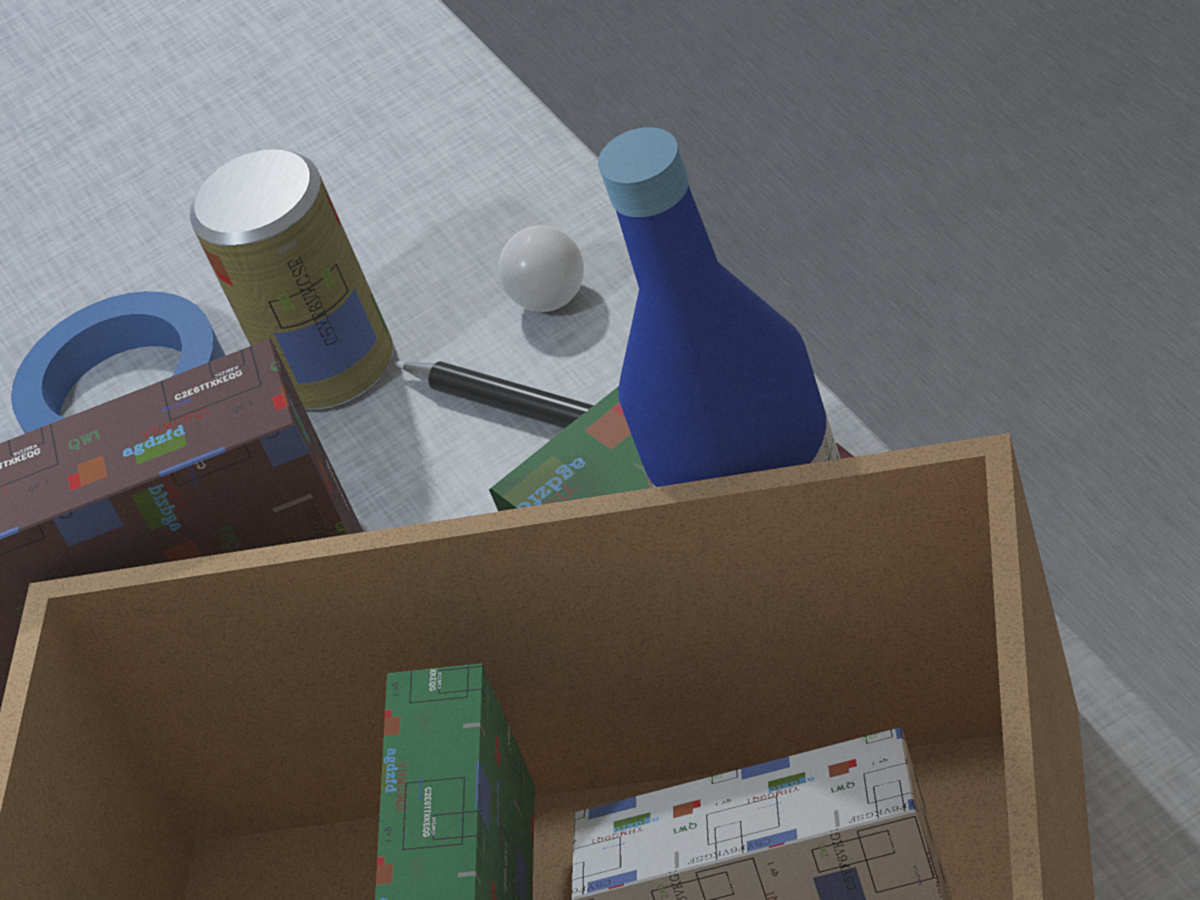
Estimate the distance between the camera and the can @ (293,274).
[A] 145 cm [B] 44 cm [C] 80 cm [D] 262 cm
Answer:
A
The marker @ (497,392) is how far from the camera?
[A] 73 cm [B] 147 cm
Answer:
B
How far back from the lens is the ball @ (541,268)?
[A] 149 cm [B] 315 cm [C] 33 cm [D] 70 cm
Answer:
A
